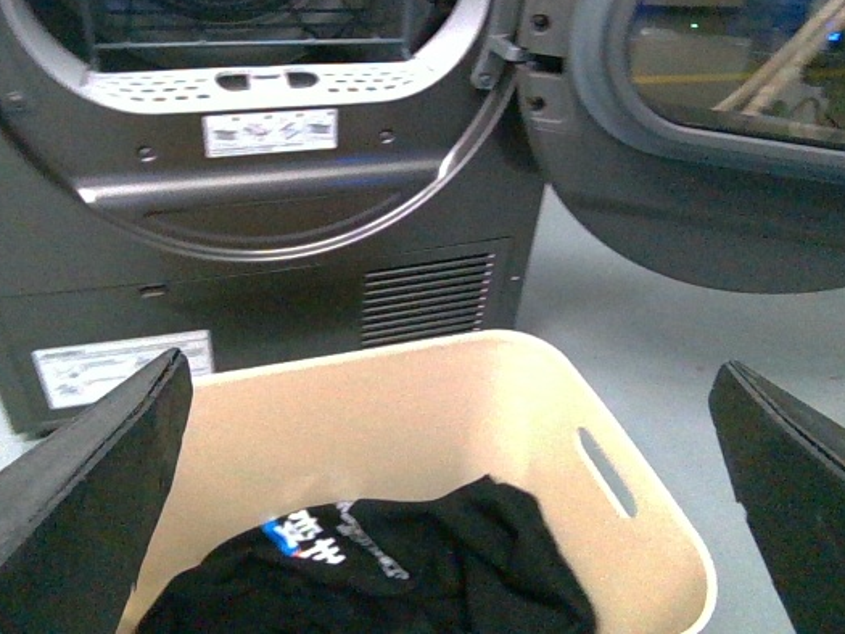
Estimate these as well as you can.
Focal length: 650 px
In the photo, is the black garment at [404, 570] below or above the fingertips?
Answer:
Below
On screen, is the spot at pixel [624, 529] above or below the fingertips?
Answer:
Below
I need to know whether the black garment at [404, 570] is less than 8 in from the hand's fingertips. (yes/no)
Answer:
No
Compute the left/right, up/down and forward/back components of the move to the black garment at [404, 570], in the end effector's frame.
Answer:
0.1 in right, 14.0 in down and 8.1 in forward
